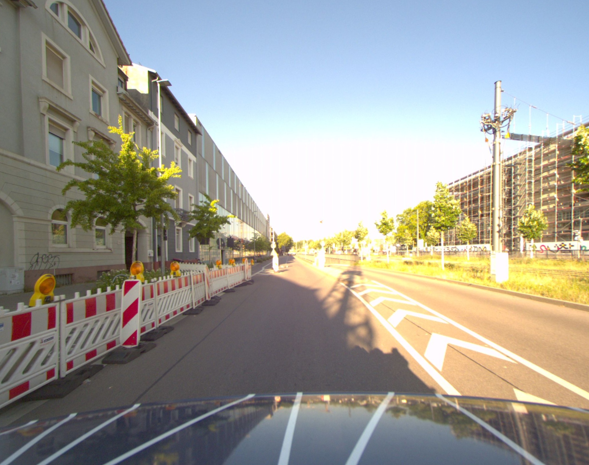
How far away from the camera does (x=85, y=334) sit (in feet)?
12.0

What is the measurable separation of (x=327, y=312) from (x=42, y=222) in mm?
12366

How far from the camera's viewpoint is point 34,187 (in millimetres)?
11359

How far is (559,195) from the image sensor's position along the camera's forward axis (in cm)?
4667

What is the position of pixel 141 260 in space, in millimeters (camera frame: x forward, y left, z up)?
(19672, 11026, -2085)

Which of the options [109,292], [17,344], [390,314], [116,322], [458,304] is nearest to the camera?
[17,344]

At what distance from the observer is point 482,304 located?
25.3ft

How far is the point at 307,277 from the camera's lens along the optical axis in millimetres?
18166

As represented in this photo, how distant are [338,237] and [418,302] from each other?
50388mm

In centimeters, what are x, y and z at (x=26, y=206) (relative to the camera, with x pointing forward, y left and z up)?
(1096, 1045, 99)

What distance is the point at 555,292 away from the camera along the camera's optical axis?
822cm

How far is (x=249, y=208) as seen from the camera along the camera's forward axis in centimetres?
7087

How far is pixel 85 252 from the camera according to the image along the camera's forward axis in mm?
13699

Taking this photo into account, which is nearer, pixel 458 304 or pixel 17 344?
pixel 17 344

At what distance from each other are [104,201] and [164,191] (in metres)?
2.13

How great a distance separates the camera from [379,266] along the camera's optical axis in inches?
991

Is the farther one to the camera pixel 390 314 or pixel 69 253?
pixel 69 253

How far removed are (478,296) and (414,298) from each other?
2116mm

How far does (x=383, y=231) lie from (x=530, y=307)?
2061 centimetres

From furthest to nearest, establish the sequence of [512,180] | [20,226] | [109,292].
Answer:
[512,180], [20,226], [109,292]

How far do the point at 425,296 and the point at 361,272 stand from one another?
13180 millimetres

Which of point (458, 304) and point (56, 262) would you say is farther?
point (56, 262)

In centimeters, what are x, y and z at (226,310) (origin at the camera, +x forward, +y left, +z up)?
(809, 206, -238)
